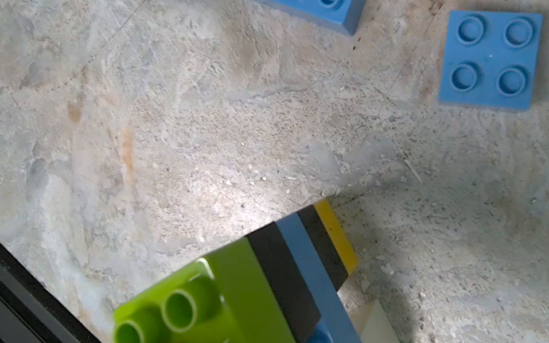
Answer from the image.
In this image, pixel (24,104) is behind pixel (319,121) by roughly 6.4 centimetres.
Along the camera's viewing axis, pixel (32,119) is 23.7 centimetres out.
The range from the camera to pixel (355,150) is 16.9 centimetres.
